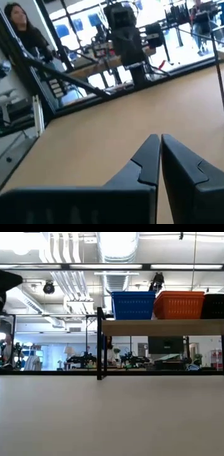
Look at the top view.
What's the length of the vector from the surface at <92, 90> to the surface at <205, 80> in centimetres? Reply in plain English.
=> About 40.0 cm apart.
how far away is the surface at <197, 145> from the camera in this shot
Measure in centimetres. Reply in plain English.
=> 36.3 cm, roughly.
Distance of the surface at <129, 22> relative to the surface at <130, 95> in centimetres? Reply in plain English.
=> Approximately 27.4 cm.
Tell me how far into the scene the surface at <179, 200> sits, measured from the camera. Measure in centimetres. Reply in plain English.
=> I'd say 7.1 cm.
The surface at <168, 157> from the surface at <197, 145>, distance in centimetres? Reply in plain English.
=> Approximately 31.5 cm.
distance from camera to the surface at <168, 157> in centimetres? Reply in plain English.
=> 8.3 cm from the camera.
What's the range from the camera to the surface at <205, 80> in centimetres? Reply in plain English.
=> It's roughly 62.5 cm from the lens.
